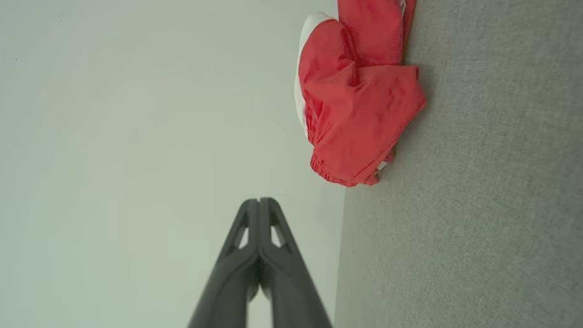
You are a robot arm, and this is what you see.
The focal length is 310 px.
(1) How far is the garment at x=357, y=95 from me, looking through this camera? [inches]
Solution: Around 9.6 inches
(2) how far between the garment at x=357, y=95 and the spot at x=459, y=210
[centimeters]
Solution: Around 10.4 centimeters
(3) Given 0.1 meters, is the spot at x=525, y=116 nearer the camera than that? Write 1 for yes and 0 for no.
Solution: 0
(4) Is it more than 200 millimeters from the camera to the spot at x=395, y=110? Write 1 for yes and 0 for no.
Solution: 1
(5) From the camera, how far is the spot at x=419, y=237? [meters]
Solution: Around 0.237 meters
